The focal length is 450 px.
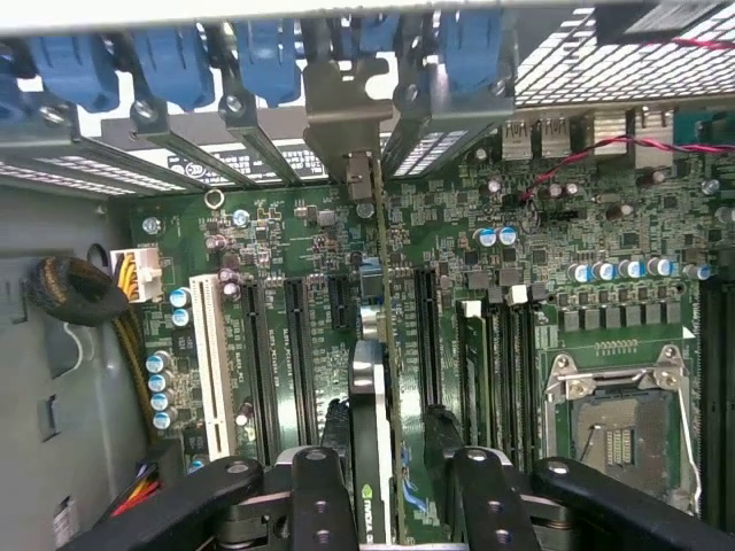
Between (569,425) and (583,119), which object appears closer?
(583,119)

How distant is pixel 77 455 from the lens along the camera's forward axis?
0.562 ft

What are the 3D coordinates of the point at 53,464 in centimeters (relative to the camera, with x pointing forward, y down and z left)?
(15.8, 6.5, 11.0)

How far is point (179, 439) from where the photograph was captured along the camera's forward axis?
0.217 m

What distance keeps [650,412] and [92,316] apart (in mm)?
257

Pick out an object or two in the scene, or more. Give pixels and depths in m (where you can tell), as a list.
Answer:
- processor socket (620, 424): 0.228 m
- blue latches (271, 59): 0.090 m
- gpu (370, 424)
- green motherboard (541, 217): 0.217 m

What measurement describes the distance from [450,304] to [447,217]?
42 millimetres

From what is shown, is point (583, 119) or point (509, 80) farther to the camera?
point (583, 119)

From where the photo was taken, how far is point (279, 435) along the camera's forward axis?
0.722ft

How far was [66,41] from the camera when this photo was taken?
0.280 feet

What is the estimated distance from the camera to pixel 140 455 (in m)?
0.214

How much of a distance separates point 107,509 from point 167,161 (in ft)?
0.481

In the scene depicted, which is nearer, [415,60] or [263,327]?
[415,60]

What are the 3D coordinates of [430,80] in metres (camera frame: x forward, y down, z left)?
(0.103, -0.046, -0.014)

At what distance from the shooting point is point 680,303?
0.225 meters

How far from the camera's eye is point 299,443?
22.1cm

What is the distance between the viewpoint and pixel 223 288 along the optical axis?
0.691 feet

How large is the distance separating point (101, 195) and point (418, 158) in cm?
13.4
